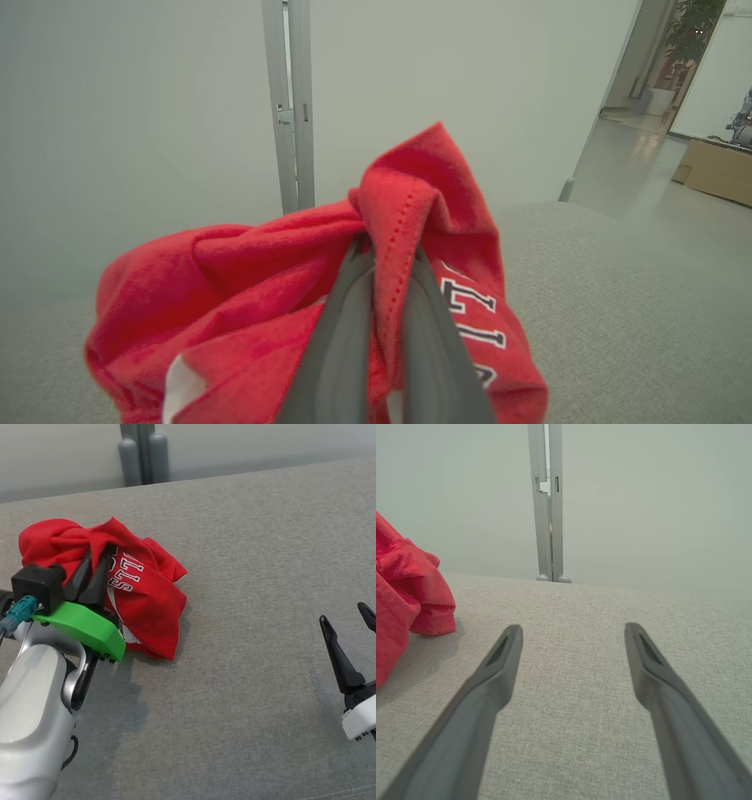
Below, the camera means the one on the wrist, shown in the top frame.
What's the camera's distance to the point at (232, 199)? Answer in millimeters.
570 mm.

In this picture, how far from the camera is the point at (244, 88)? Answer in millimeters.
493 mm.

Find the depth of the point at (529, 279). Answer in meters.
0.349 m.

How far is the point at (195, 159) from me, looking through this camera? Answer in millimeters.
508 mm.

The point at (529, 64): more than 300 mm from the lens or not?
Yes.

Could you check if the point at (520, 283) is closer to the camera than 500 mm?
Yes.

